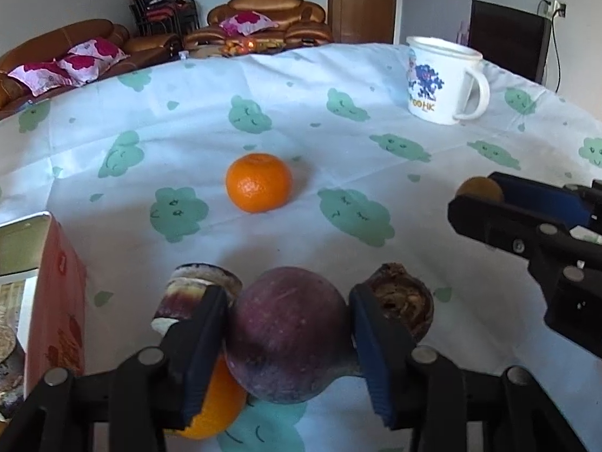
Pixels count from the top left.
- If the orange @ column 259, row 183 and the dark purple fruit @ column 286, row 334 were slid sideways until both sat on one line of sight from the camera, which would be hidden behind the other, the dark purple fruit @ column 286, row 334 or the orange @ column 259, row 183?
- the orange
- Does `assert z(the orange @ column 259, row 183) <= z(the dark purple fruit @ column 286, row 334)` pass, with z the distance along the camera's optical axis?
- no
